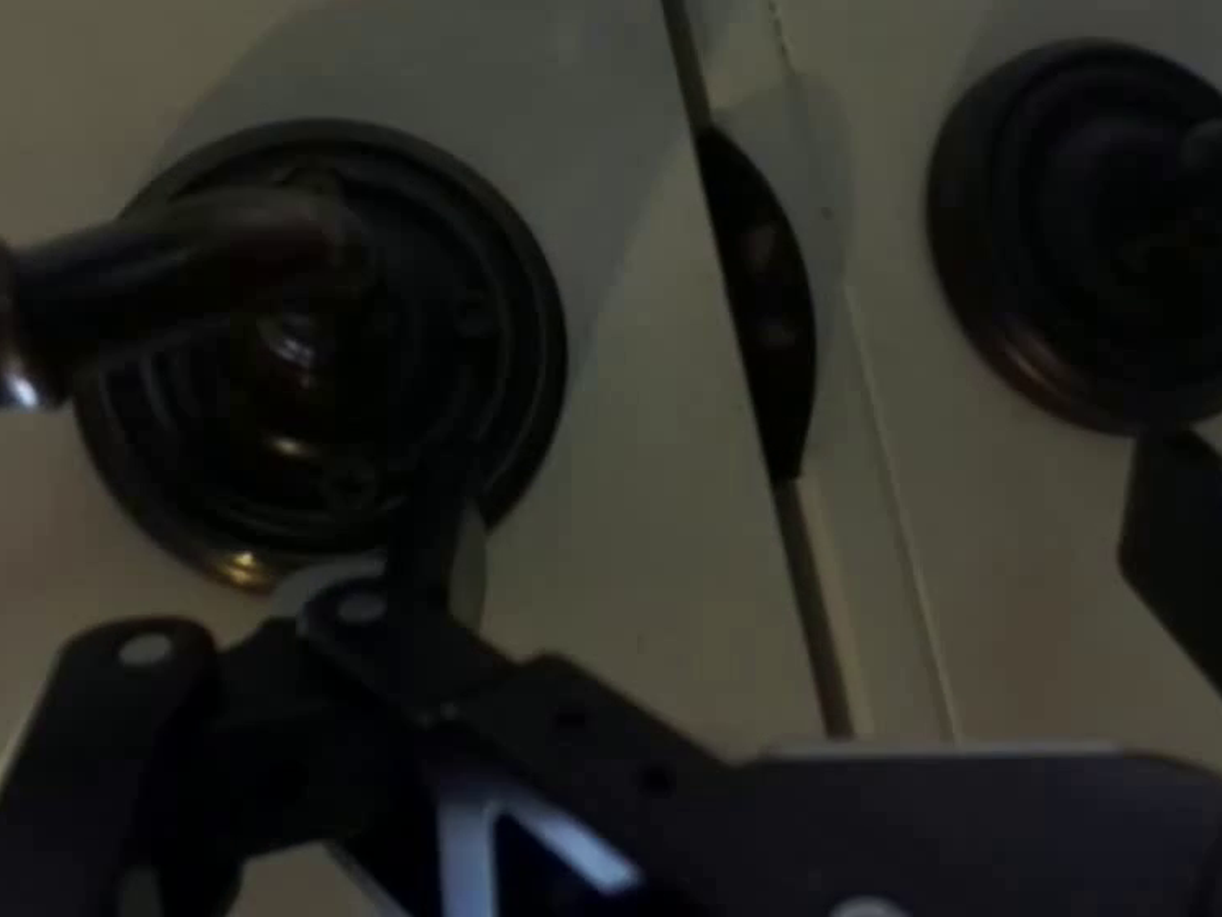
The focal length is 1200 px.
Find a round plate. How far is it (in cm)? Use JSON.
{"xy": [506, 276], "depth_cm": 17.2}
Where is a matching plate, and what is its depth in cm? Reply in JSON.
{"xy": [1032, 294], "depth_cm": 19.3}
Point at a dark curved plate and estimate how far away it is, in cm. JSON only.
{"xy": [767, 299], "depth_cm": 19.3}
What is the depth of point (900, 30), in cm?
21.1
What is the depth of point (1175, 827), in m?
0.09
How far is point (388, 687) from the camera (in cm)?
10.3
